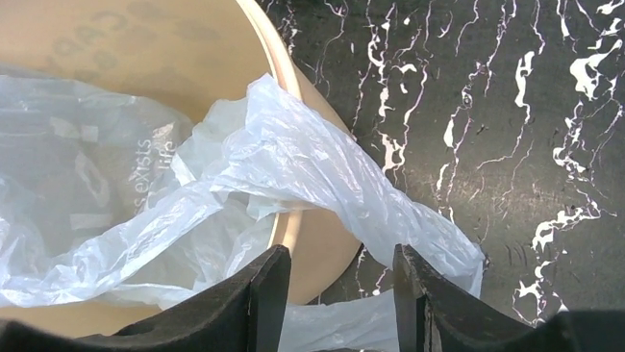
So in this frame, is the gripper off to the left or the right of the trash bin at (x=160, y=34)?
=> right
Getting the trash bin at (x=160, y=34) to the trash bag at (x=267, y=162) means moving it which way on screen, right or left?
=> right
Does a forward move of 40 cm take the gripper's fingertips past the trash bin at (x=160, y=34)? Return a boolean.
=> true
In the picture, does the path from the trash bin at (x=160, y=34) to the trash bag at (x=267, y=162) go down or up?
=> down
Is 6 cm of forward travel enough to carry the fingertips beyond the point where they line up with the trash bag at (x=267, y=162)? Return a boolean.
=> true
